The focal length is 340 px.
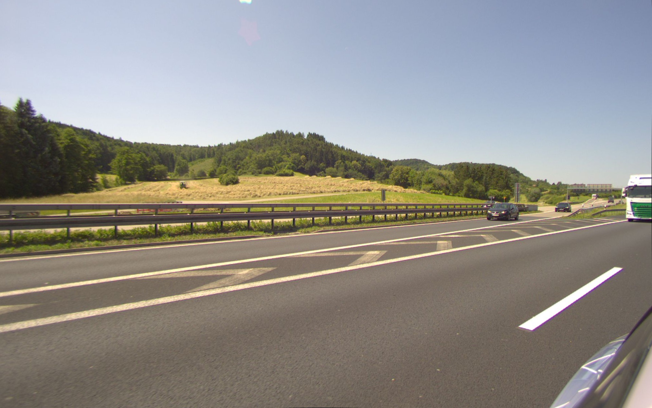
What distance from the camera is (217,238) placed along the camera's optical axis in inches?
504

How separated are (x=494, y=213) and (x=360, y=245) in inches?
796

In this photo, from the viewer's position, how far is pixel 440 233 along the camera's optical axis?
15738 mm

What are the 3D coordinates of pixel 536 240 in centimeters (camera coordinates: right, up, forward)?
(846, -151, 1329)

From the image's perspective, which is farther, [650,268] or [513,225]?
[513,225]

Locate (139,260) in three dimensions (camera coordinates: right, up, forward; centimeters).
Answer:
(-442, -141, 816)

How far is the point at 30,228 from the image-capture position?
9.89 meters

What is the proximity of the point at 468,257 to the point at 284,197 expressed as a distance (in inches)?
1625

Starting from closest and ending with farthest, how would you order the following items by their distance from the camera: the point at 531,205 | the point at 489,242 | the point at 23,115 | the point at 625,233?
the point at 489,242 → the point at 625,233 → the point at 531,205 → the point at 23,115

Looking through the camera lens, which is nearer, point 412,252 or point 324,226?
point 412,252

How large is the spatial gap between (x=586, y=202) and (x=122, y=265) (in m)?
54.0

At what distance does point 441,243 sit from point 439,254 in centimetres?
251

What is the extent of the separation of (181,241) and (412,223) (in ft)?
49.8

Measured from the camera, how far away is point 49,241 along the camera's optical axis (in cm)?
1037

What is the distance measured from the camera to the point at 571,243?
39.6ft

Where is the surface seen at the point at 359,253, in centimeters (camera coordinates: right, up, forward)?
(106, -143, 938)

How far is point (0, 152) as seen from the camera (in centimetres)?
5227

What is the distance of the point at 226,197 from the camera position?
5328cm

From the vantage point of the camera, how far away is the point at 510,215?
88.2ft

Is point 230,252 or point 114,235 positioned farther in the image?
point 114,235

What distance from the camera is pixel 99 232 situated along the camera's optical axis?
1175cm

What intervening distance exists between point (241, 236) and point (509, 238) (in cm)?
1080

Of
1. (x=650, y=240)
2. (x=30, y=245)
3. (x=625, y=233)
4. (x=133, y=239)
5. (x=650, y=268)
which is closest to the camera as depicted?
(x=650, y=268)
